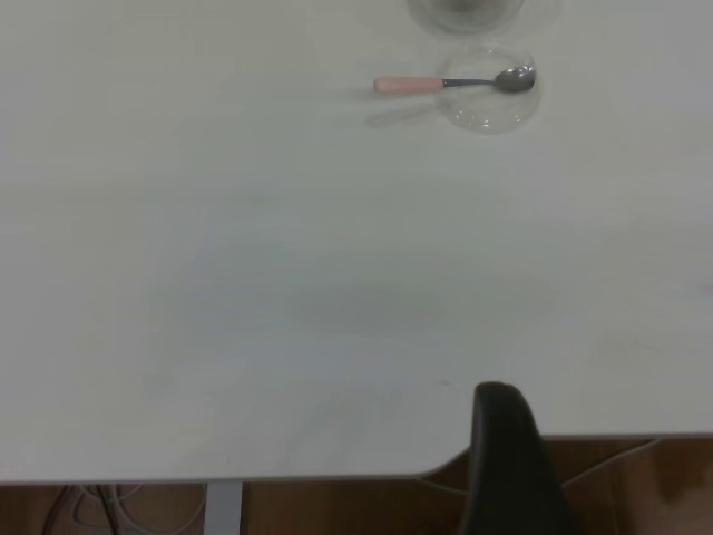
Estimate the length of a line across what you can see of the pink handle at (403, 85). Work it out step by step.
True size ≈ 5.7 cm
Edges: (373, 85), (442, 85)
Size in the image = 442 - 373 = 69 px
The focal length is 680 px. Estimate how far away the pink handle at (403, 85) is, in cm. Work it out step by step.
Distance = focal length * true size / size in the image = 680 * 5.7 / 69 = 56.2 cm
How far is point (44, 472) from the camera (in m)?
0.448
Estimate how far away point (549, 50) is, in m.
0.588
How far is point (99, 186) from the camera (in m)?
0.536
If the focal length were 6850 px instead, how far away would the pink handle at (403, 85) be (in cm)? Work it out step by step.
Distance = focal length * true size / size in the image = 6850 * 5.7 / 69 = 565.9 cm
